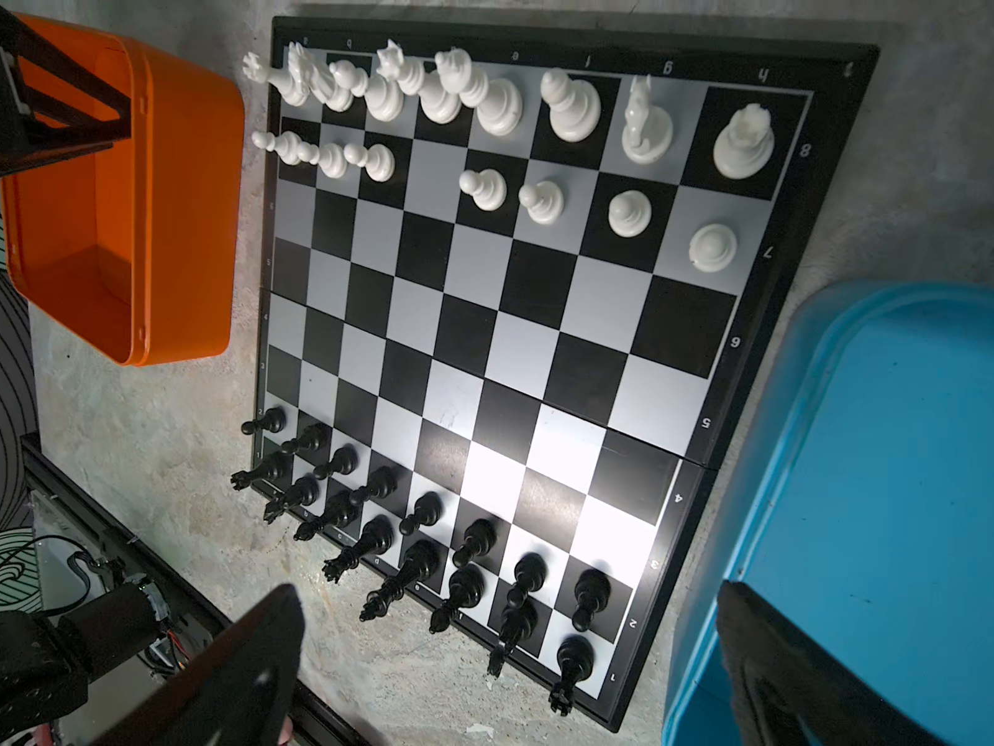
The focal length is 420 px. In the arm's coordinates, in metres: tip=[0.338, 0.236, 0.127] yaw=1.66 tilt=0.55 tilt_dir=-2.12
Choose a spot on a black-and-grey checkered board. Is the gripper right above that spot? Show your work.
Black-and-grey checkered board: pixel (500, 350)
Going straight down, the gripper lands at: (606, 455)
Error right in the picture ≈ -0.051 m
Error up in the picture ≈ 0.042 m
Picture right, in the arm's axes = (cos(yaw), sin(yaw)) = (cos(1.66), sin(1.66)) = (-0.089, 0.996)
Picture up, in the arm's axes = (-sin(yaw), cos(yaw)) = (-0.996, -0.089)
Move = error right × picture right + error up × picture up = -0.051 × (-0.089, 0.996) + 0.042 × (-0.996, -0.089) = (-0.037, -0.055) m
New position = tip + move = (0.338, 0.236) + (-0.037, -0.055) = (0.301, 0.181) m
Distance to move = √((-0.037)² + (-0.055)²) = 0.066 m
Lined up (within 0.02 m)? 0.066 ≥ 0.02, so no
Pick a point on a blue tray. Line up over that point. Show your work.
Blue tray: pixel (902, 521)
Going straight down, the gripper lands at: (606, 455)
Error right in the picture ≈ 0.107 m
Error up in the picture ≈ -0.012 m
Picture right, in the arm's axes = (cos(yaw), sin(yaw)) = (cos(1.66), sin(1.66)) = (-0.089, 0.996)
Picture up, in the arm's axes = (-sin(yaw), cos(yaw)) = (-0.996, -0.089)
Move = error right × picture right + error up × picture up = 0.107 × (-0.089, 0.996) + (-0.012) × (-0.996, -0.089) = (0.002, 0.108) m
New position = tip + move = (0.338, 0.236) + (0.002, 0.108) = (0.340, 0.344) m
Distance to move = √(0.002² + 0.108²) = 0.108 m
Lined up before moving (within 0.02 m)? 0.108 ≥ 0.02, so no
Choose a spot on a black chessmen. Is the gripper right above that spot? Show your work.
Black chessmen: pixel (376, 537)
Going straight down, the gripper lands at: (606, 455)
Error right in the picture ≈ -0.130 m
Error up in the picture ≈ -0.064 m
Picture right, in the arm's axes = (cos(yaw), sin(yaw)) = (cos(1.66), sin(1.66)) = (-0.089, 0.996)
Picture up, in the arm's axes = (-sin(yaw), cos(yaw)) = (-0.996, -0.089)
Move = error right × picture right + error up × picture up = -0.130 × (-0.089, 0.996) + (-0.064) × (-0.996, -0.089) = (0.075, -0.124) m
New position = tip + move = (0.338, 0.236) + (0.075, -0.124) = (0.413, 0.112) m
Distance to move = √(0.075² + (-0.124)²) = 0.145 m
Lined up (within 0.02 m)? 0.145 ≥ 0.02, so no
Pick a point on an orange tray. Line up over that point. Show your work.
Orange tray: pixel (136, 283)
Going straight down, the gripper lands at: (606, 455)
Error right in the picture ≈ -0.280 m
Error up in the picture ≈ 0.073 m
Picture right, in the arm's axes = (cos(yaw), sin(yaw)) = (cos(1.66), sin(1.66)) = (-0.089, 0.996)
Picture up, in the arm's axes = (-sin(yaw), cos(yaw)) = (-0.996, -0.089)
Move = error right × picture right + error up × picture up = -0.280 × (-0.089, 0.996) + 0.073 × (-0.996, -0.089) = (-0.048, -0.285) m
New position = tip + move = (0.338, 0.236) + (-0.048, -0.285) = (0.290, -0.049) m
Distance to move = √((-0.048)² + (-0.285)²) = 0.289 m
Lined up before moving (within 0.02 m)? 0.289 ≥ 0.02, so no
